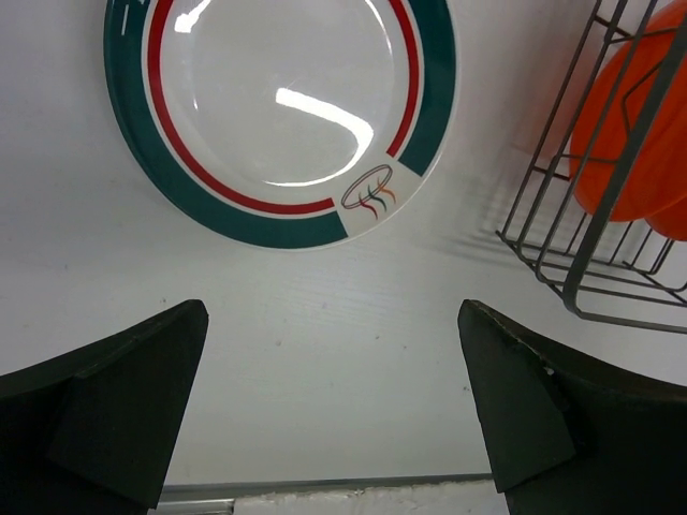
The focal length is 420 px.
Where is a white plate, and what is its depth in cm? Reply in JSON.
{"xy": [287, 120], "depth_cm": 25.6}
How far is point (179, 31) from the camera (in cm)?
21.8
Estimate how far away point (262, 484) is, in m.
0.382
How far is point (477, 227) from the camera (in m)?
0.348
